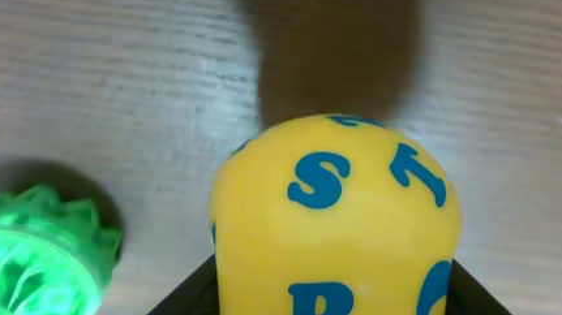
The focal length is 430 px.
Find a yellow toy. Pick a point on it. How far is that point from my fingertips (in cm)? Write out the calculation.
Where the fingertips would meet: at (319, 274), depth ~ 9.5 cm
Yellow toy: at (334, 234), depth ~ 6.5 cm
Forward = object depth - fingertip depth = 6.5 - 9.5 = -3.0 cm
Right of the fingertips ~ 0.3 cm
Down from the fingertips ~ -1.7 cm
Total distance = sqrt(forward**2 + right**2 + down**2) = sqrt((-3.0)**2 + 0.3**2 + (-1.7)**2) = 3.5 cm
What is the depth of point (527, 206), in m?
0.154
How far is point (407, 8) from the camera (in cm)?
11.7
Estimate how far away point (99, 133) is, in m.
0.137
